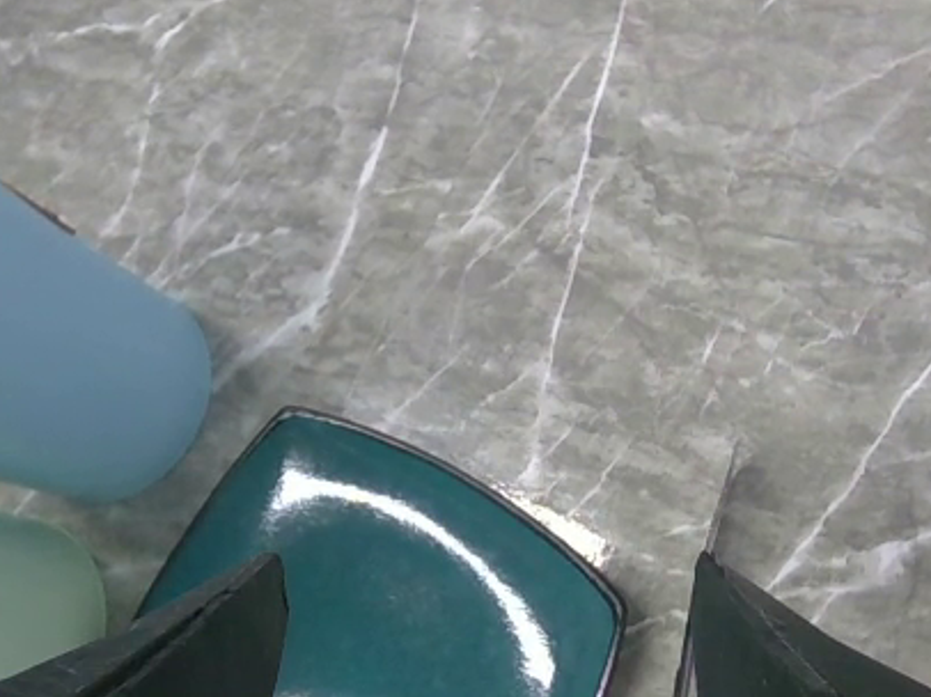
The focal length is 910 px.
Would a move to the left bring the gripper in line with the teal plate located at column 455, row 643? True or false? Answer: True
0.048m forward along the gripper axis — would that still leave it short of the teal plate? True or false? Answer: True
